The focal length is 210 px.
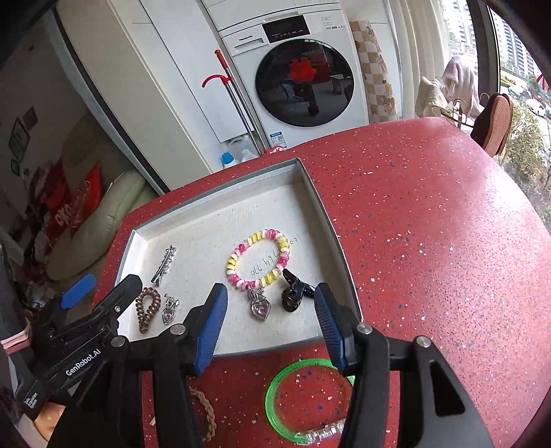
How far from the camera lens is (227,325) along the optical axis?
0.187 metres

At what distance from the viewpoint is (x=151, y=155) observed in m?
0.819

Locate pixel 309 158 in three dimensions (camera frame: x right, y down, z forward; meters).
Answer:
(0.061, -0.116, 0.303)

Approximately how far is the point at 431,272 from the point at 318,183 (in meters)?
0.174

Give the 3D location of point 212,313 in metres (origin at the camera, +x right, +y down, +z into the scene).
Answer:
(-0.025, 0.034, 0.087)

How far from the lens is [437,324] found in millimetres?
121

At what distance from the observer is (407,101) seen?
727 mm

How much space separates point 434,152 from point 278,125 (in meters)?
0.929

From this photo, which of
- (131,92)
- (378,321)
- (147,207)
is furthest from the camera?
(131,92)

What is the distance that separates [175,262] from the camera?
0.266 m

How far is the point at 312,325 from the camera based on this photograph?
16.2 cm

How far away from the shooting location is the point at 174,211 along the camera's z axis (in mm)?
290

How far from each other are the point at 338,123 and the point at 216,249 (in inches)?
41.55

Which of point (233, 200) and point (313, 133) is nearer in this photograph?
point (233, 200)

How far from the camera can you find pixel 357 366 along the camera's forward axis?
57 millimetres

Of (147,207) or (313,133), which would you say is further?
(313,133)

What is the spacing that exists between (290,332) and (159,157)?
95.6 centimetres
